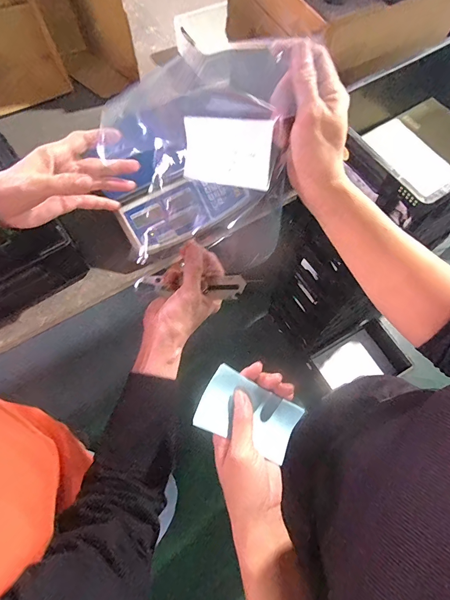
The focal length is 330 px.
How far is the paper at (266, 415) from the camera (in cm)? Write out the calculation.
Endpoints: (203, 391), (291, 433)
Real span ≈ 9.4 cm
Span in pixels = √((291 - 203)² + (433 - 391)²) = 98 px
Distance = focal length × real span / span in pixels = 330 × 9.4 / 98 = 31.7 cm
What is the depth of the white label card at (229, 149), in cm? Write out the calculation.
Endpoints: (184, 154), (271, 154)
Real span ≈ 8.7 cm
Span in pixels = 271 - 184 = 87 px
Distance = focal length × real span / span in pixels = 330 × 8.7 / 87 = 33.0 cm
